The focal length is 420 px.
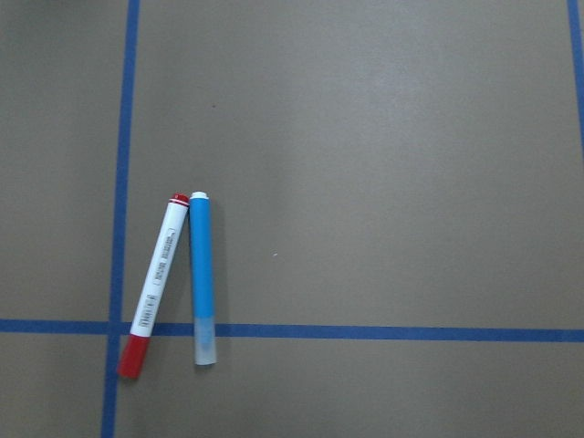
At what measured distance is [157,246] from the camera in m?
0.327

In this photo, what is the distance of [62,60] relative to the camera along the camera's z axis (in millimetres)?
363

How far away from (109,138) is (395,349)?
29.1 centimetres

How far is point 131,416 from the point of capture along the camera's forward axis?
1.043ft

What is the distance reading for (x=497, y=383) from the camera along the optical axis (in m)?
0.329

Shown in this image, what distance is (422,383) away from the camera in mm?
327

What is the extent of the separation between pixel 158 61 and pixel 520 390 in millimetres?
402

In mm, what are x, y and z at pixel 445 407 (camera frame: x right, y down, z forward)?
(119, 147, 325)

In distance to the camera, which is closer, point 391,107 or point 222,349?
point 222,349

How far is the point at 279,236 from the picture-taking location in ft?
1.126

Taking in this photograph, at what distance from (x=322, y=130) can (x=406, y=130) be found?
72mm

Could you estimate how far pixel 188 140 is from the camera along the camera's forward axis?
0.354 meters

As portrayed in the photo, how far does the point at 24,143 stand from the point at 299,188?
9.16 inches

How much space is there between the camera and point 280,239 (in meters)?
0.343

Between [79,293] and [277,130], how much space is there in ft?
0.679

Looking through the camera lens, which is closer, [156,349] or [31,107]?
[156,349]

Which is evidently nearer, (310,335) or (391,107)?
(310,335)

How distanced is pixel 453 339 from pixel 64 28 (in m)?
0.422

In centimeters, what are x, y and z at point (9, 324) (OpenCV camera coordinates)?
(-22.0, 8.3, 32.6)

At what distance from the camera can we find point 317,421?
1.053 ft

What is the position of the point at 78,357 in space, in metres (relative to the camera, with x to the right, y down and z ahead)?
(-0.164, 0.108, 0.324)
